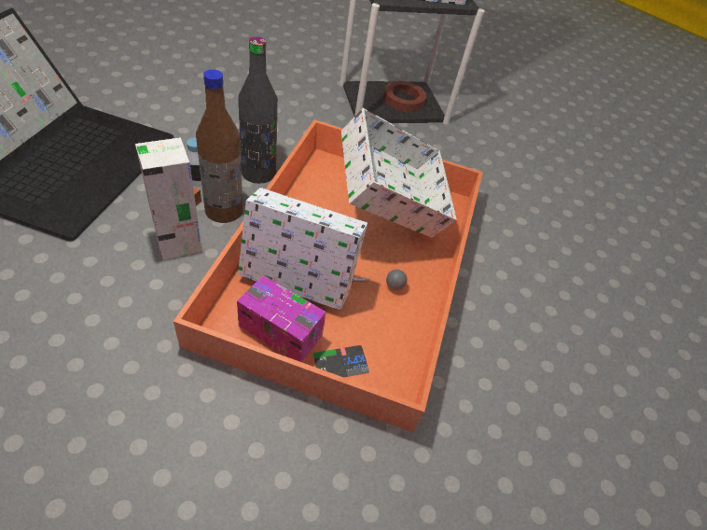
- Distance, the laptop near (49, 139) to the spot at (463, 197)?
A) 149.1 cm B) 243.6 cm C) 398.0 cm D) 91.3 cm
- D
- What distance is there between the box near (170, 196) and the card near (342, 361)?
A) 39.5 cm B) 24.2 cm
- A
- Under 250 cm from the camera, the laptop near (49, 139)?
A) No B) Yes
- B
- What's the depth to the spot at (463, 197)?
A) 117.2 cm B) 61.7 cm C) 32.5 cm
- A
